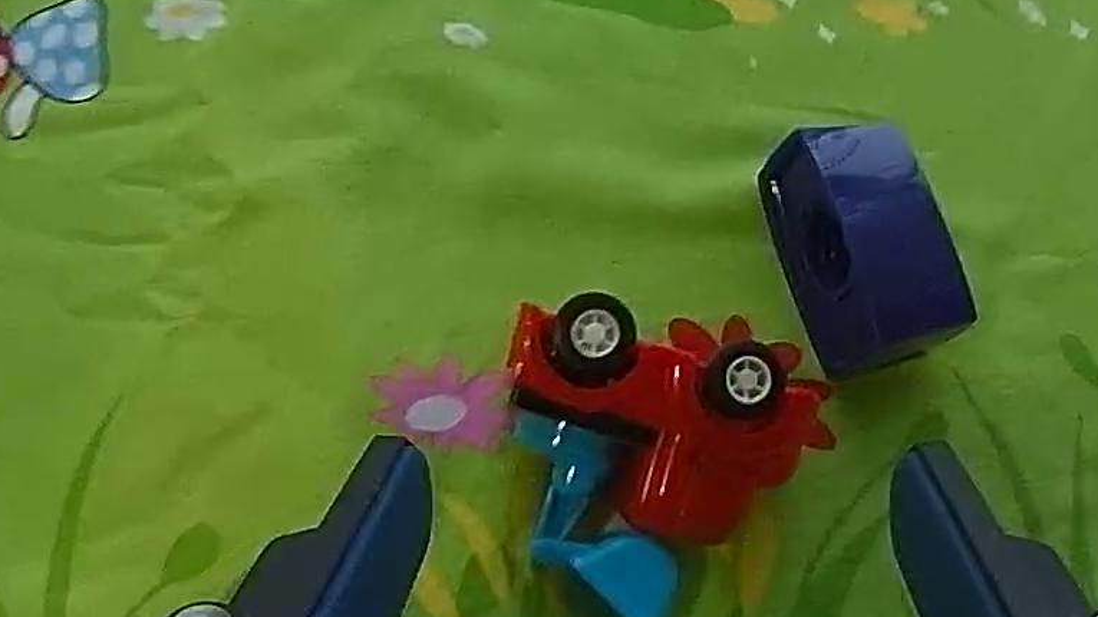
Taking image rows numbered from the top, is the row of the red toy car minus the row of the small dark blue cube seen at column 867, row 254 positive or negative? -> positive
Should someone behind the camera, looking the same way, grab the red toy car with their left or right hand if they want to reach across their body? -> left
